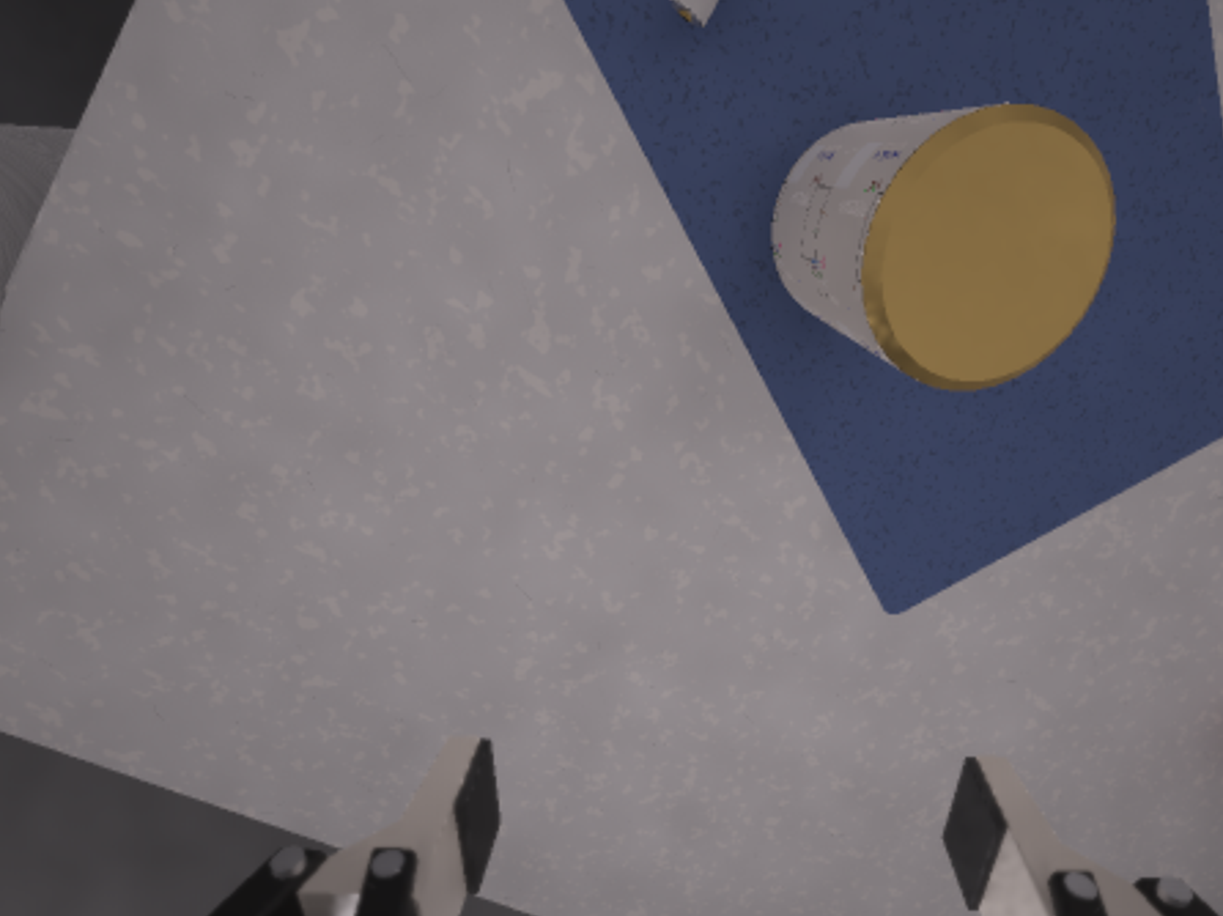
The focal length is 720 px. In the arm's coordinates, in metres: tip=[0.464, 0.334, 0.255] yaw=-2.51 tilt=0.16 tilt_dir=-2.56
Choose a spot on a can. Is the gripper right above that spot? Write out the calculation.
Can: at (950, 237)
Spot straight below the gripper: (640, 442)
Gap right in the picture ≈ 0.072 m
Gap up in the picture ≈ 0.097 m
Picture right, in the arm's axes = (cos(yaw), sin(yaw)) = (cos(-2.51), sin(-2.51)) = (-0.807, -0.590)
Picture up, in the arm's axes = (-sin(yaw), cos(yaw)) = (0.590, -0.807)
Move = gap right × picture right + gap up × picture up = 0.072 × (-0.807, -0.590) + 0.097 × (0.590, -0.807) = (-0.001, -0.121) m
New position = tip + move = (0.464, 0.334) + (-0.001, -0.121) = (0.463, 0.213) m
Length of the move = √((-0.001)² + (-0.121)²) = 0.121 m
Lined up (within 0.02 m)? 0.121 ≥ 0.02, so no
